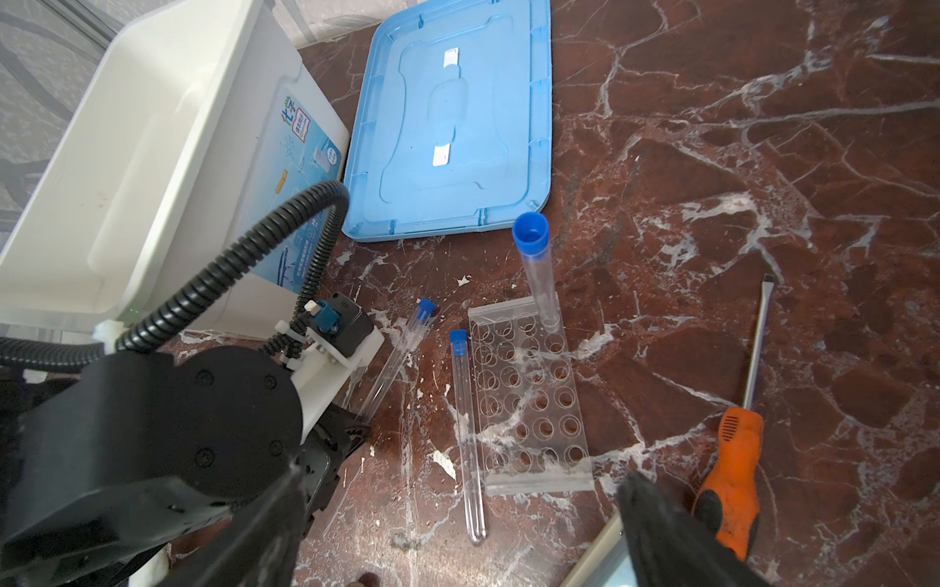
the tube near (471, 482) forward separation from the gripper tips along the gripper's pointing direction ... 12 centimetres
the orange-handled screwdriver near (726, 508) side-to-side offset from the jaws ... right by 16 centimetres
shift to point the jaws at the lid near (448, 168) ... left by 1 centimetre / up by 4 centimetres
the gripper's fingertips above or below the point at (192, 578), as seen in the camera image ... above
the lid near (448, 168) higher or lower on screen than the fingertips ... higher
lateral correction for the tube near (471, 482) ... right
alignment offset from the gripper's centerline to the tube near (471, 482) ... right by 1 centimetre / down by 17 centimetres
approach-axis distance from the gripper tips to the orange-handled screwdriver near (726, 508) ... 6 centimetres
